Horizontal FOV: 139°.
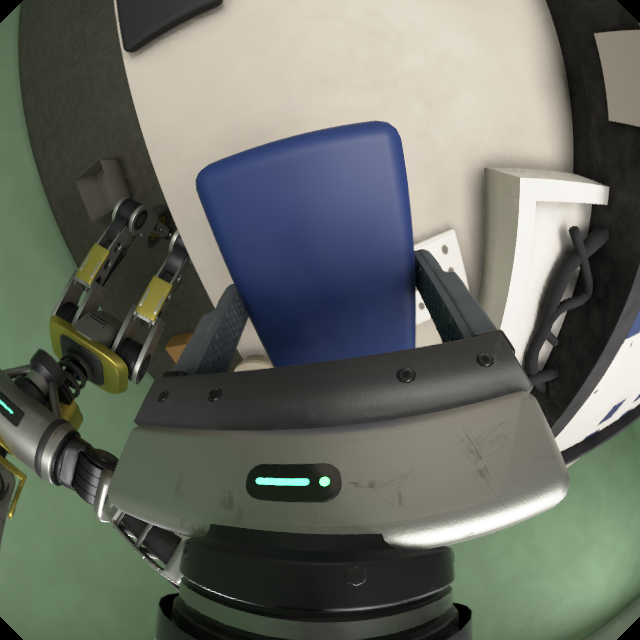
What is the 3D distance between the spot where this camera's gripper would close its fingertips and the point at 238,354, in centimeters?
156.5

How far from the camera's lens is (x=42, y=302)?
3.008ft

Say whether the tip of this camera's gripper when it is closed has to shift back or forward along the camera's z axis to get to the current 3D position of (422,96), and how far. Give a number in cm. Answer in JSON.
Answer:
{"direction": "forward", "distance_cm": 8.7}

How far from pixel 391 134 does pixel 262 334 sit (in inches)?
5.00

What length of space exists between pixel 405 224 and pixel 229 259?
8.8 centimetres

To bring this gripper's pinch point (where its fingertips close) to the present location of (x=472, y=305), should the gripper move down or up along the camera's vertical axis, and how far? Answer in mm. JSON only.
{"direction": "down", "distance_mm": 18}

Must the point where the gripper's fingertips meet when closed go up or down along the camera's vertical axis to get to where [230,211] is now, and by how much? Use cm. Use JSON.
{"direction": "up", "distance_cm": 2.7}

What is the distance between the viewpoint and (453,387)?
0.171ft

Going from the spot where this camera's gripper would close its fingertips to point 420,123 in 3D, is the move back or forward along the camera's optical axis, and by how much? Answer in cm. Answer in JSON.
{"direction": "forward", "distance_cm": 11.1}

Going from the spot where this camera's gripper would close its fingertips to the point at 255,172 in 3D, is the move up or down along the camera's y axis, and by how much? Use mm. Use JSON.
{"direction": "up", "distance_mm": 40}

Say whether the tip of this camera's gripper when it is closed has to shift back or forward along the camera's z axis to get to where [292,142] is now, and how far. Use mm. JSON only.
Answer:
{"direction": "back", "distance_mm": 58}

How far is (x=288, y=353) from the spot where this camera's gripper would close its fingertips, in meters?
0.05

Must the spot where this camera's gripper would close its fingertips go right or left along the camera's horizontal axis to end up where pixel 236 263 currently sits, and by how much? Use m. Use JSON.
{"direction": "left", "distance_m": 0.046}

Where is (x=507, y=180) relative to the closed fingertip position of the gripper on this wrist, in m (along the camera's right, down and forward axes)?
(0.236, -0.155, 0.092)

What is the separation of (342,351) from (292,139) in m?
0.12

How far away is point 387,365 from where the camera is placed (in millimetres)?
62

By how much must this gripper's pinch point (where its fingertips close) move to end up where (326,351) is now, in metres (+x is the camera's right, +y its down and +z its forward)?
(0.000, 0.043, 0.010)

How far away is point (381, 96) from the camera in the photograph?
244 millimetres

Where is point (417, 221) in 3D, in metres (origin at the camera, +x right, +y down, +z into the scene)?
(0.143, -0.145, 0.350)

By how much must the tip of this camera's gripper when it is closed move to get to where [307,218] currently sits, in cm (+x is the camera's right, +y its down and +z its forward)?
(-0.9, -2.2, -3.9)
